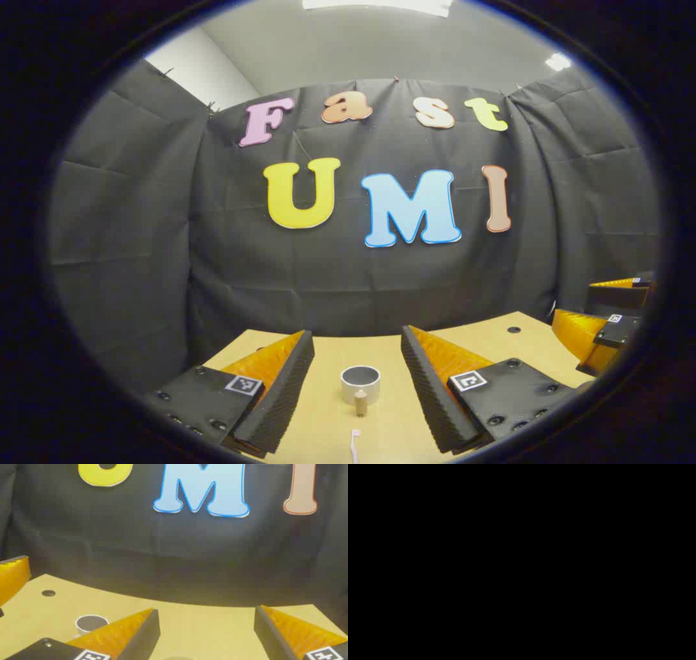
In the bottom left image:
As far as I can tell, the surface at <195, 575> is 80.0 cm from the camera.
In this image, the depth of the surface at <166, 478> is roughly 72.5 cm.
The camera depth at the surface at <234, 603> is 79.7 cm.
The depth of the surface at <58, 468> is 78.5 cm.
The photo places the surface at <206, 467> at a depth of 67.5 cm.
